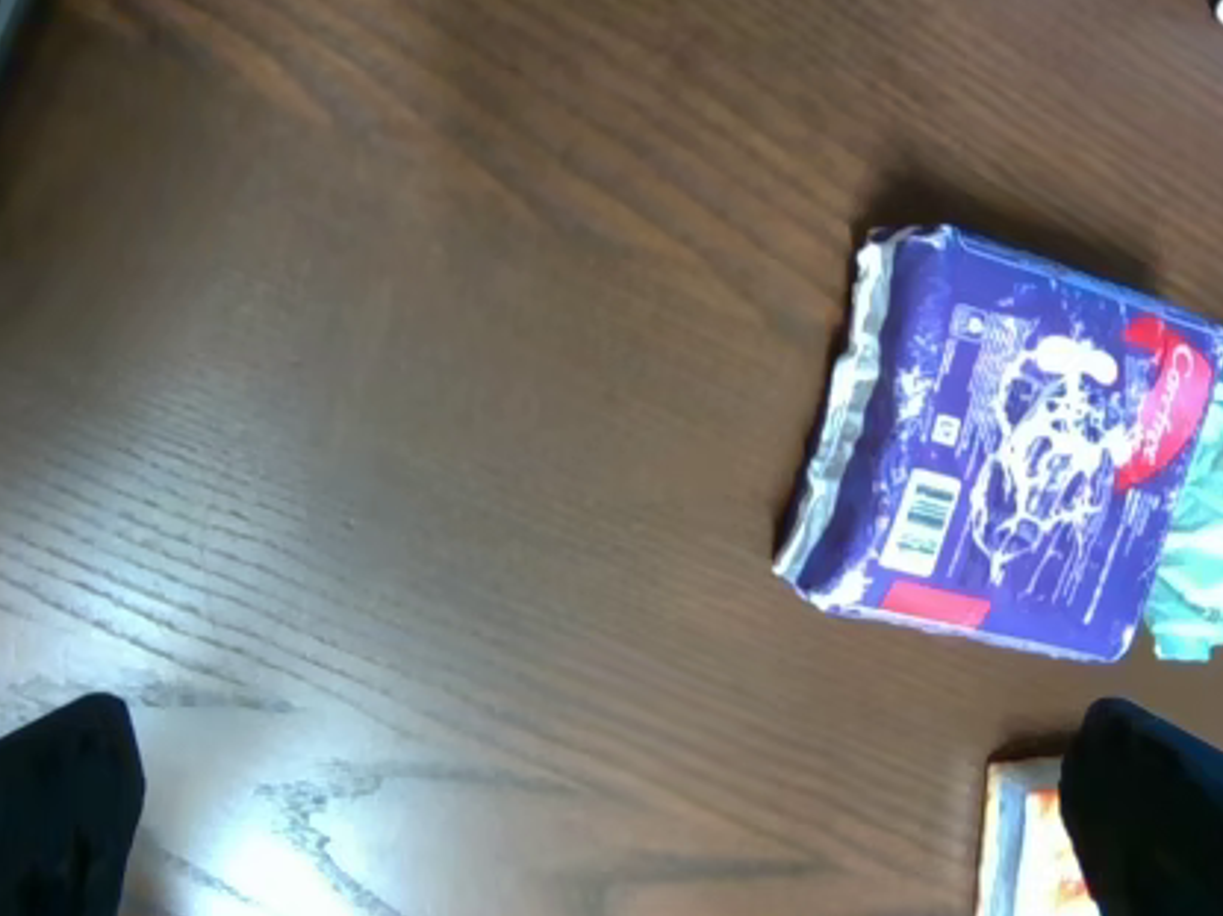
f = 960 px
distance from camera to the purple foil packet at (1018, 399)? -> about 30.2 centimetres
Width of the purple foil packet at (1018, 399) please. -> about 12.1 centimetres
